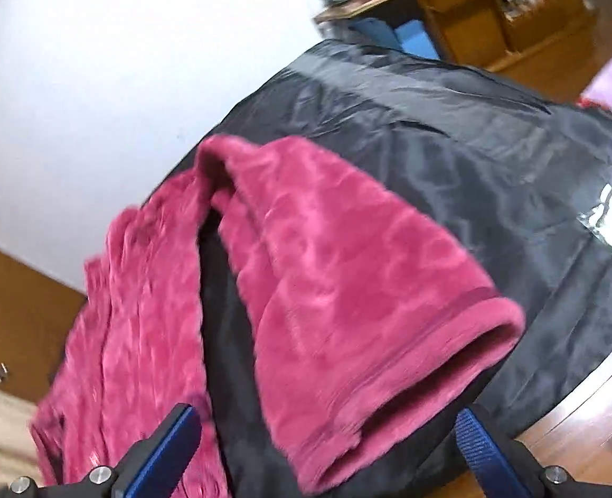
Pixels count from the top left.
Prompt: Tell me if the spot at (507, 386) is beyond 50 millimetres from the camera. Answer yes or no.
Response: yes

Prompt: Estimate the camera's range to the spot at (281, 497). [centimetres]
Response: 15.2 centimetres

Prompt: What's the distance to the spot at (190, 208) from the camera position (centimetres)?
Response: 36.5 centimetres

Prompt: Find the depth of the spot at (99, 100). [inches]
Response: 50.0 inches

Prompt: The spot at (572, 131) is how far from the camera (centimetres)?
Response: 14.6 centimetres

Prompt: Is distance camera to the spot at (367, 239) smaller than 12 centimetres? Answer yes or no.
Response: no

